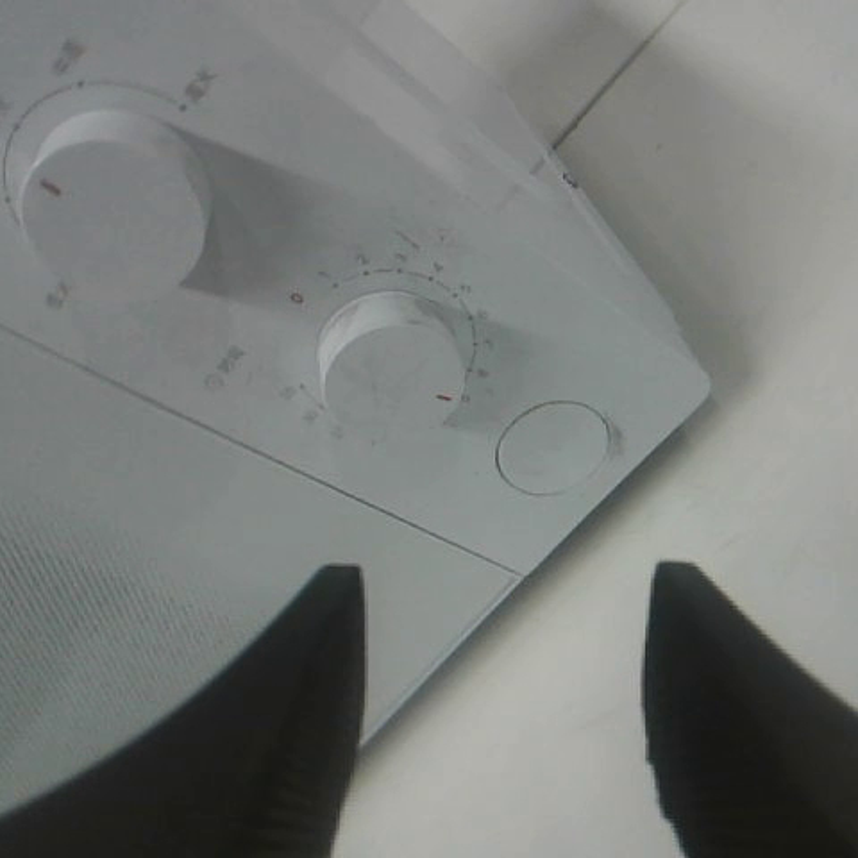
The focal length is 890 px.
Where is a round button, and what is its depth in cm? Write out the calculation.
Pixel: (117, 188)
Edges: (93, 288), (139, 115)
Apparent size = √((139 − 93)² + (288 − 115)²) = 179 px
Actual size ≈ 3.9 cm
Depth = focal length × actual size ÷ apparent size = 890 × 3.9 ÷ 179 = 19.4 cm
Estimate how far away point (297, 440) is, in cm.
25.0
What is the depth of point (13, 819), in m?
0.063
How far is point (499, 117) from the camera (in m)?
0.397
